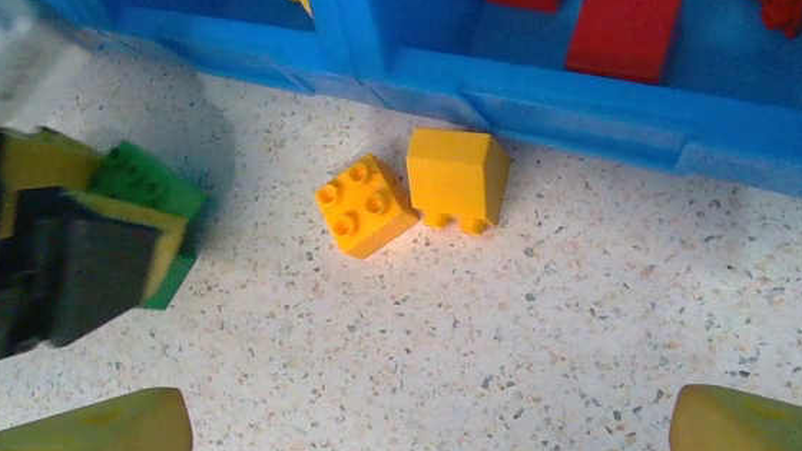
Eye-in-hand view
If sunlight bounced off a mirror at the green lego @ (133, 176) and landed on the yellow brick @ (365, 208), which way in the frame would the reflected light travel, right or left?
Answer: right
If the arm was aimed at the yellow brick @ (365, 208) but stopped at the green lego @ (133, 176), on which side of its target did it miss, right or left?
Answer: left
